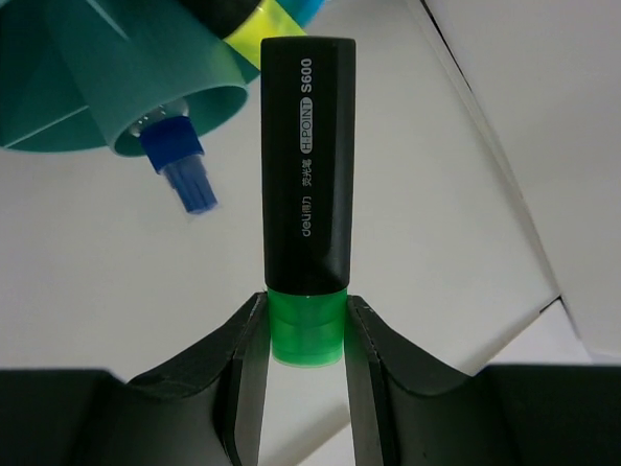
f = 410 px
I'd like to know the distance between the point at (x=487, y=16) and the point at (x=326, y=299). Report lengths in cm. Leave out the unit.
47.1
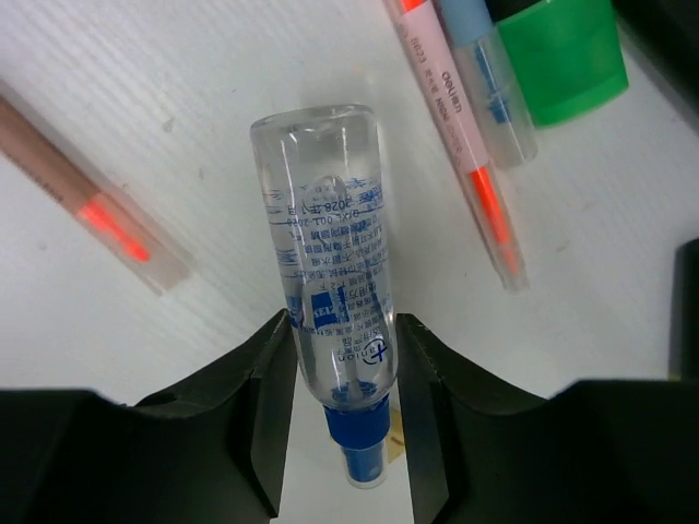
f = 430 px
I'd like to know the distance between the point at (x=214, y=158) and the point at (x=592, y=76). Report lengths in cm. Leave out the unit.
10.9
